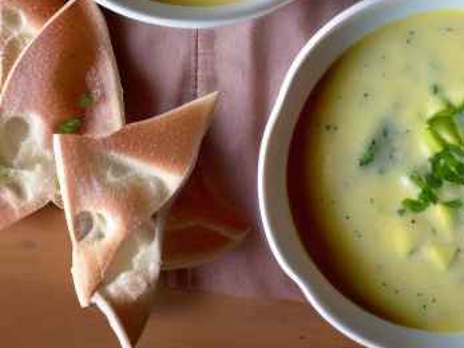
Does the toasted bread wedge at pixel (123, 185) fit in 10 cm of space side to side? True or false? true
